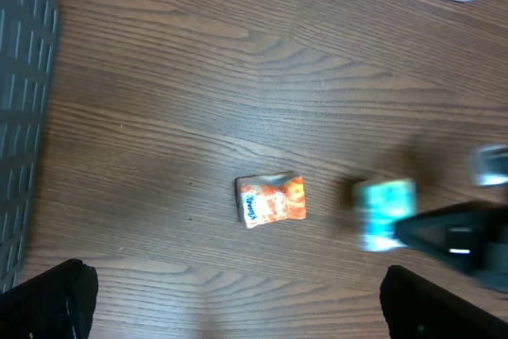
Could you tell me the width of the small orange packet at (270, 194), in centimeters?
7.4 centimeters

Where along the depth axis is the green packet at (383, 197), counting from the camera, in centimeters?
32.9 centimeters

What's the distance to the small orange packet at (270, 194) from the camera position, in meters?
0.341 meters

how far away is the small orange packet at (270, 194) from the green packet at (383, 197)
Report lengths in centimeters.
12.1 centimeters

